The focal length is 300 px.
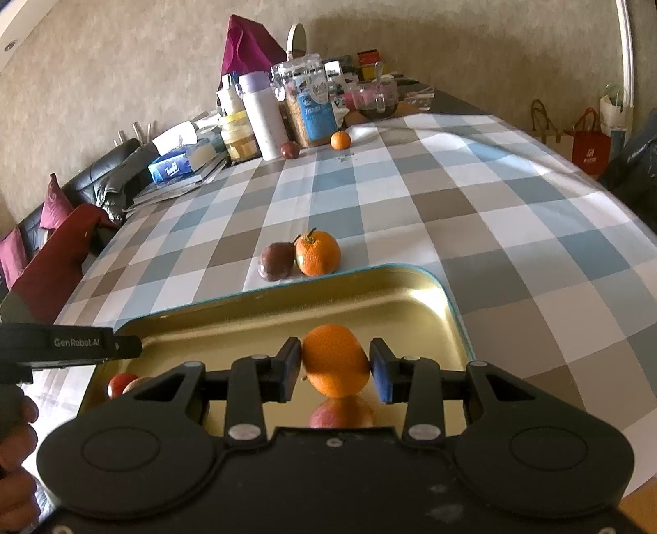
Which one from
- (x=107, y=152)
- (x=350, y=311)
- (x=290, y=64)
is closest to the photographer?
(x=350, y=311)

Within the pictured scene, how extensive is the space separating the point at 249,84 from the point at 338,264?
1.427 ft

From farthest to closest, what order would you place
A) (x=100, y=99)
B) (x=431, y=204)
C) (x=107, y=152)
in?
(x=107, y=152)
(x=100, y=99)
(x=431, y=204)

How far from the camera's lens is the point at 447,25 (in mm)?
1175

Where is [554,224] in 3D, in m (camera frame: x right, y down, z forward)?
(0.225, -0.046, 0.255)

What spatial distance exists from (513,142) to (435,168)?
0.583 ft

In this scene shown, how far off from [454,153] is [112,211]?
0.93 metres

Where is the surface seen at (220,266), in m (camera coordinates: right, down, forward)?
(-0.134, -0.003, 0.338)

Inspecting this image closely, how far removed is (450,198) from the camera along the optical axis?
331mm

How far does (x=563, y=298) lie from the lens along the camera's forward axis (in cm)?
19.2

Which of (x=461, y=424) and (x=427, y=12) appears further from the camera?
(x=427, y=12)

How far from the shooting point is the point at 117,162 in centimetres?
143.5

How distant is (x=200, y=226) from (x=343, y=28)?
1.44 metres

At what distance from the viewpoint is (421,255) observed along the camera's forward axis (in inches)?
10.62

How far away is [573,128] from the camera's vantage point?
140.3 cm

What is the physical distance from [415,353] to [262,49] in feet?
3.62

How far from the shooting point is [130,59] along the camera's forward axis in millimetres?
1203

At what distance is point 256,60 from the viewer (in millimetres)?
825

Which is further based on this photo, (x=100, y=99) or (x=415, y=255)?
(x=100, y=99)

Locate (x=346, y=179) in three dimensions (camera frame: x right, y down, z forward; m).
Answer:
(0.015, -0.130, 0.430)

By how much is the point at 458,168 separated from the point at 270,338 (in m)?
0.33

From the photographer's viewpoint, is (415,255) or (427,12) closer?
(415,255)

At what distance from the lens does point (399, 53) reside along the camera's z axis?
51.58 inches
